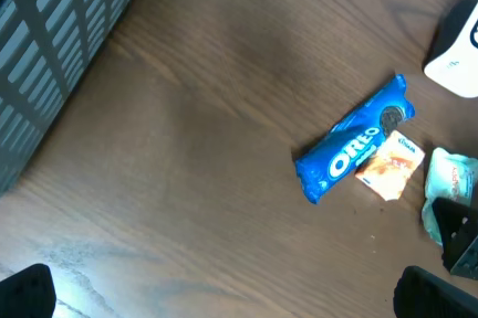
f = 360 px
Question: Edge to edge, how wide is the blue packet?
Answer: 5.6 centimeters

Question: depth of the blue packet
Answer: 41.4 centimeters

